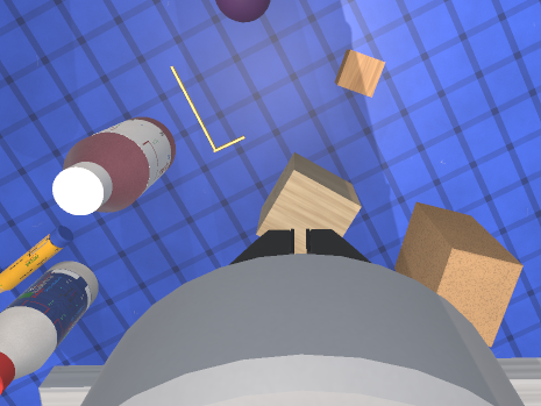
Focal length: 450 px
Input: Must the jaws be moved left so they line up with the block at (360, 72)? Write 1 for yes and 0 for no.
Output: 0
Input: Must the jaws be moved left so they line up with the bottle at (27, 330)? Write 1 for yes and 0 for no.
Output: 1
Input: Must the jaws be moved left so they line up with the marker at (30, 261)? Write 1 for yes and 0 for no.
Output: 1
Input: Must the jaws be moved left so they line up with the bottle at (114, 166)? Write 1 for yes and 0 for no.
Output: 1
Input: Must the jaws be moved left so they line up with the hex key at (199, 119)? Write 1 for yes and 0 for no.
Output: 1
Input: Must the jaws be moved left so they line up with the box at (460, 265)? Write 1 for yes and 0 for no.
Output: 0
